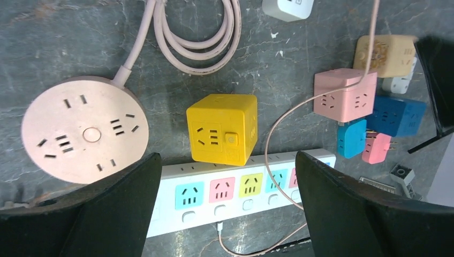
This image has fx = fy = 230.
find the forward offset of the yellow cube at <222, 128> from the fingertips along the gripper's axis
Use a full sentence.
The forward distance from the fingertips along the gripper's pointing direction to the yellow cube at <222, 128> is 60 millimeters.
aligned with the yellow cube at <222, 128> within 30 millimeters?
no
